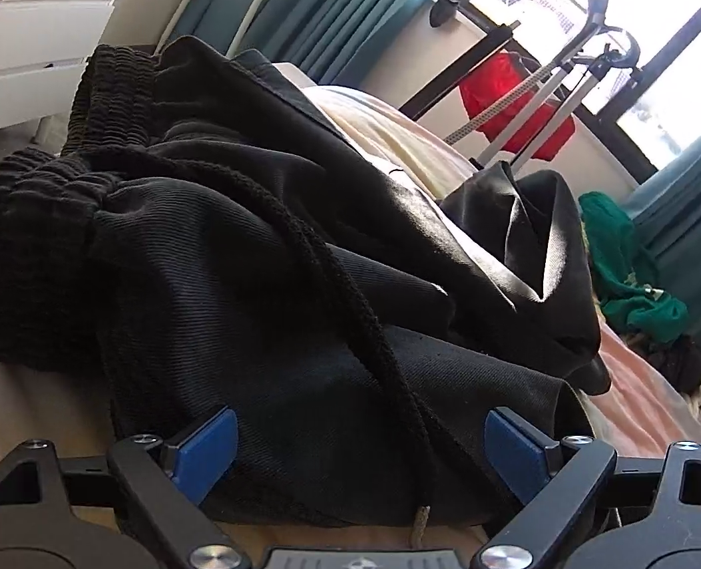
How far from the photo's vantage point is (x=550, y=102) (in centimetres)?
135.8

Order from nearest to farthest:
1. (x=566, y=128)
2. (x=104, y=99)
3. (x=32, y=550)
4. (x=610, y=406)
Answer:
(x=32, y=550), (x=104, y=99), (x=610, y=406), (x=566, y=128)

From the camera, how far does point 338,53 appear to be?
170.2cm

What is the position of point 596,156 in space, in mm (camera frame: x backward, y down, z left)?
(-1698, -495, -934)

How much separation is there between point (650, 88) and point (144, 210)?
6.665 ft

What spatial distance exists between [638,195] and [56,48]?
1877 millimetres

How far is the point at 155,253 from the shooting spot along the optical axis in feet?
0.485

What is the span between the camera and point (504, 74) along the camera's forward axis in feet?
4.266

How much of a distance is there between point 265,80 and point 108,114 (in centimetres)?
12.7

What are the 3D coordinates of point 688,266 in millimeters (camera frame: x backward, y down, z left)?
(-1613, -77, -1305)

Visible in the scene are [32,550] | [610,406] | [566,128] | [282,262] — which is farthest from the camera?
[566,128]

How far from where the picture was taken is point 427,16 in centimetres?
165.9

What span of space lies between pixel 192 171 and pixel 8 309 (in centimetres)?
9.5

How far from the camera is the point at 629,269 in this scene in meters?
1.545

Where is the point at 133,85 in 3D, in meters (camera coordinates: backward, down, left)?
(-0.341, -0.155, 0.169)

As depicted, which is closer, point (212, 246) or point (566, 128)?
point (212, 246)

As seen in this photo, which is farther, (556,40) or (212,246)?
(556,40)

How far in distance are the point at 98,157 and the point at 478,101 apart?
1.356 metres

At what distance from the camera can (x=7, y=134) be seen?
110.1 centimetres

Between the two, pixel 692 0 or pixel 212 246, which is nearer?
pixel 212 246

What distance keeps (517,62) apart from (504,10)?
62.6 cm

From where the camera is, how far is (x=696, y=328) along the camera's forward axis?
64.75 inches

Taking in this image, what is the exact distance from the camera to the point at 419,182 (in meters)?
0.603
